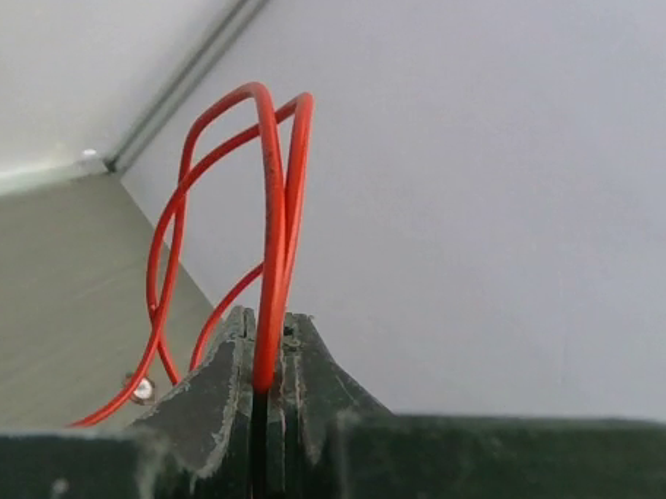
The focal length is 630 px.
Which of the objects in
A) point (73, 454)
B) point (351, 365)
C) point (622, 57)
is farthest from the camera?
point (351, 365)

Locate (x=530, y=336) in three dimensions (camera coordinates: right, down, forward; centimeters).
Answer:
(23.0, 10.2, 76.1)

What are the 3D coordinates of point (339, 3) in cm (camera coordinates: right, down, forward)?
(0.7, -29.1, 74.6)

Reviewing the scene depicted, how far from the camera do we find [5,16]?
1.714ft

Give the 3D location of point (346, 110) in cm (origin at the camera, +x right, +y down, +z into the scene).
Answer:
(1.6, -17.1, 77.6)

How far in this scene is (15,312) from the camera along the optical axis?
642 mm

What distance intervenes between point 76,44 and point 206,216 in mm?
322

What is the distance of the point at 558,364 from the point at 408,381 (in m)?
0.187

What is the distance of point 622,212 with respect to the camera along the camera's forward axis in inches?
27.12

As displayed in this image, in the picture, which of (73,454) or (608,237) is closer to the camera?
(73,454)

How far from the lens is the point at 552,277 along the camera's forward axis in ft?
2.409

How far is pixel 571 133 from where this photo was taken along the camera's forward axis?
2.260ft

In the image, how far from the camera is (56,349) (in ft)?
2.145

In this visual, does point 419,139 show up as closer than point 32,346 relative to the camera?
No

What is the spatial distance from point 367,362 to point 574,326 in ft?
0.865

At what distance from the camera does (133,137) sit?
0.887 meters

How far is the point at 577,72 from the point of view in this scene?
0.671 m

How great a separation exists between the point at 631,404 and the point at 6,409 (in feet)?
2.183

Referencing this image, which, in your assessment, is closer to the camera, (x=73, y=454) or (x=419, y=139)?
(x=73, y=454)

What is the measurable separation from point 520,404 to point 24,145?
673mm

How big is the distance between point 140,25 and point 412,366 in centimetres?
53.1

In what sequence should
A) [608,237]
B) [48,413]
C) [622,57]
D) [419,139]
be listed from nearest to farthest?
[48,413]
[622,57]
[608,237]
[419,139]

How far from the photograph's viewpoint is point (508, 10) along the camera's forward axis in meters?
0.681
